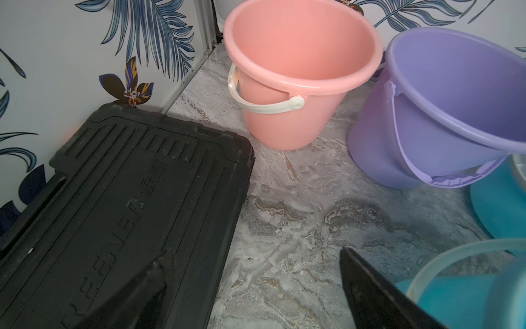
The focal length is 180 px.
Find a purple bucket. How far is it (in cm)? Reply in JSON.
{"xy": [441, 122], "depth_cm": 18.9}
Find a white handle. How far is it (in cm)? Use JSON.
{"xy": [294, 103], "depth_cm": 20.7}
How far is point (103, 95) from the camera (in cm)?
30.5
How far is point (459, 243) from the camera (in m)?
0.300
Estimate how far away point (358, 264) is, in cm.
7.7
